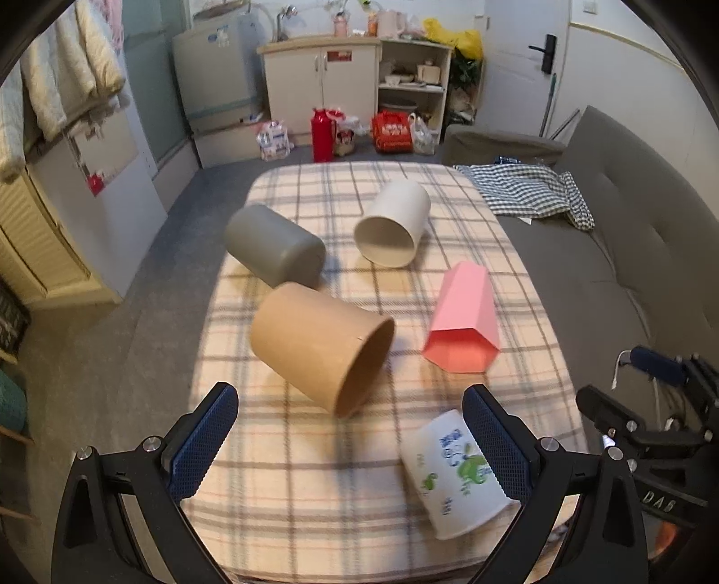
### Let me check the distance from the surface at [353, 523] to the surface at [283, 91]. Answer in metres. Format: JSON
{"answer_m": 1.983}

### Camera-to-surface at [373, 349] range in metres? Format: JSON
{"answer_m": 0.239}

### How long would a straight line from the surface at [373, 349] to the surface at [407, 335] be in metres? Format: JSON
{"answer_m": 0.045}

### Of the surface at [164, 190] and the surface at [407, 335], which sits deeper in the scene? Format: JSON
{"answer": "surface at [164, 190]"}

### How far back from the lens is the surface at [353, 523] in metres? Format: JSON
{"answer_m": 0.167}

